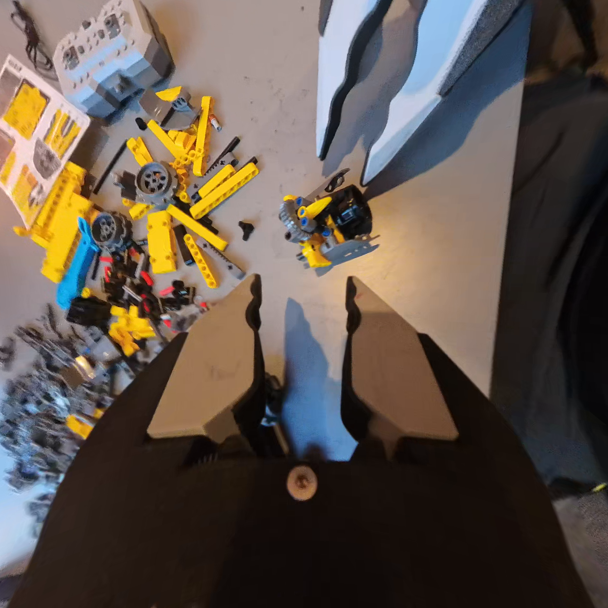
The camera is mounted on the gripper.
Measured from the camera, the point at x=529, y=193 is 26 centimetres away.
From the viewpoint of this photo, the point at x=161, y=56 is 23 centimetres away.
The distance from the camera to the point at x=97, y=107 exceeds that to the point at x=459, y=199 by 6 centimetres.
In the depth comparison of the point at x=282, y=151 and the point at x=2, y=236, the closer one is the point at x=282, y=151.
